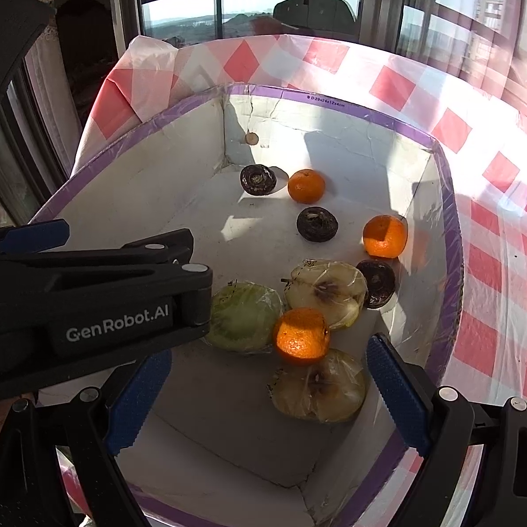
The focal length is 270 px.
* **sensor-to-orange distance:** 0.16 m
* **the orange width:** 0.04 m
